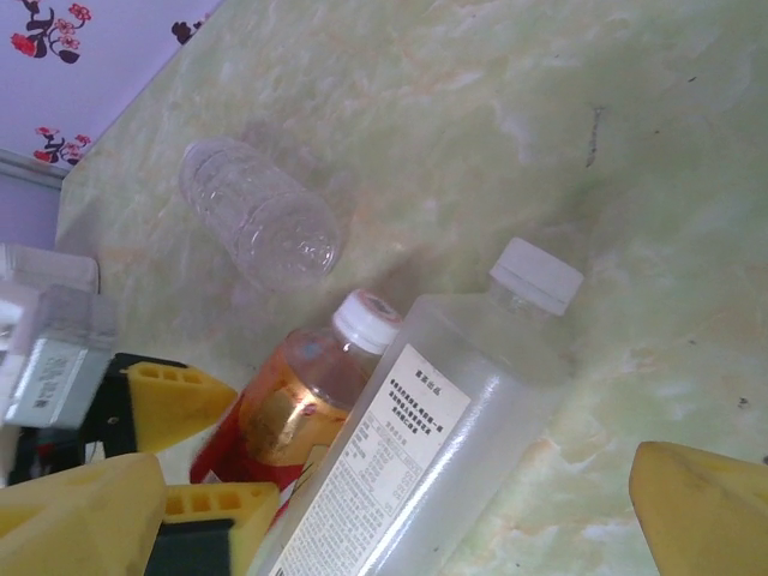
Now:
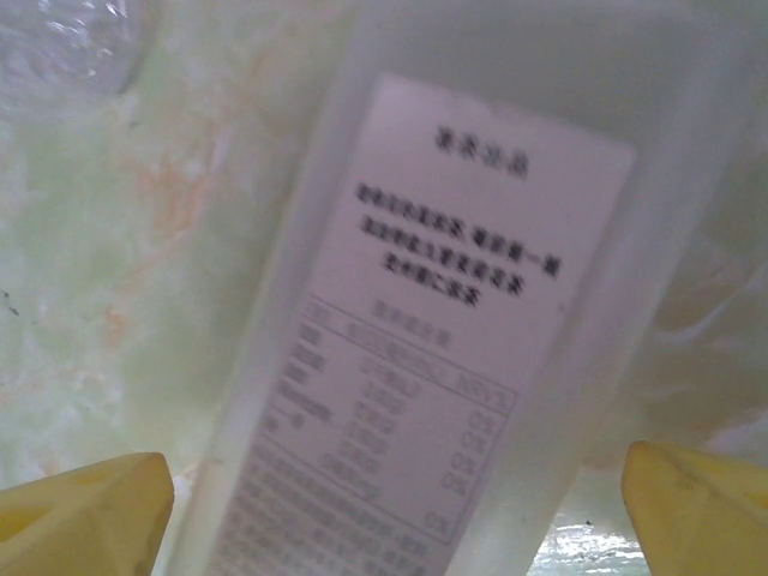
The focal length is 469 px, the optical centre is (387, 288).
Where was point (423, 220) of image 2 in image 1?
[406, 398]
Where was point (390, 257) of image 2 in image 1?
[395, 407]
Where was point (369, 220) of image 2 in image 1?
[392, 392]
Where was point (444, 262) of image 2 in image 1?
[409, 415]
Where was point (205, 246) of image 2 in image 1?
hidden
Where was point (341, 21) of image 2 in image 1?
[438, 264]
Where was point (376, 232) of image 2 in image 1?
[393, 397]
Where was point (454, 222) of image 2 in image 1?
[415, 403]
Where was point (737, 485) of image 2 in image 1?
on the gripper
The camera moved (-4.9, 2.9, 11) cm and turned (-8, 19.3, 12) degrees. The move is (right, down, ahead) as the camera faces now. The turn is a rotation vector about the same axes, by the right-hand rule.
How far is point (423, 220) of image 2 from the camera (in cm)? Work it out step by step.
In image 1: (406, 398)
Lens distortion: small
With the camera's turn undone = (406, 398) rotated by (8, -19.3, -12) degrees = (263, 344)
Parallax in x = 263 - 423 = -160 px
Pixels from centre = 263 - 387 = -124 px
Depth = (focal length · move right - pixels from centre · move ahead) / parallax = (469 · (-4.9) - (-124) · 11) / (-160) = (-2298.1 - (-1364)) / (-160) = -934.1 / (-160) = 5.8 cm
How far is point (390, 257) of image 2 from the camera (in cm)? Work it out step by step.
In image 1: (395, 407)
Lens distortion: small
With the camera's turn undone = (395, 407) rotated by (8, -19.3, -12) degrees = (253, 355)
Parallax in x = 253 - 390 = -137 px
Pixels from centre = 253 - 387 = -134 px
Depth = (focal length · move right - pixels from centre · move ahead) / parallax = (469 · (-4.9) - (-134) · 11) / (-137) = (-2298.1 - (-1474)) / (-137) = -824.1 / (-137) = 6.0 cm
